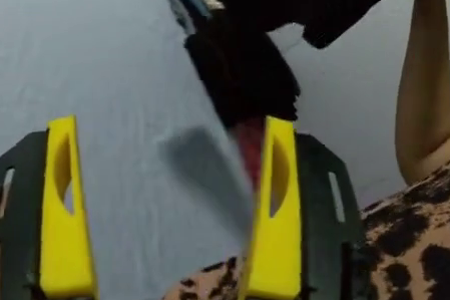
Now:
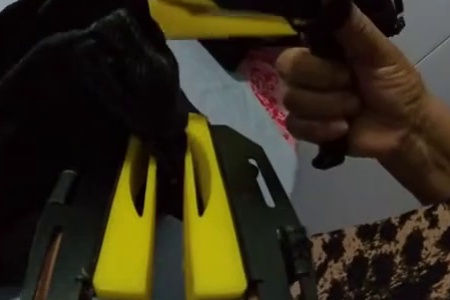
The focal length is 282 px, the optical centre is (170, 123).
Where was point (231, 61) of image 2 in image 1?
[229, 118]
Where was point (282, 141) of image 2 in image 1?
hidden
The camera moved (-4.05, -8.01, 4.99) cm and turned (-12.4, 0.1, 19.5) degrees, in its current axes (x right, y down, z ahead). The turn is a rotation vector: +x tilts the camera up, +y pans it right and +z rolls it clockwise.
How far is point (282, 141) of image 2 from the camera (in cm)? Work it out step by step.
Same point in image 1: hidden, so can't triangulate
Depth ≈ 74.8 cm
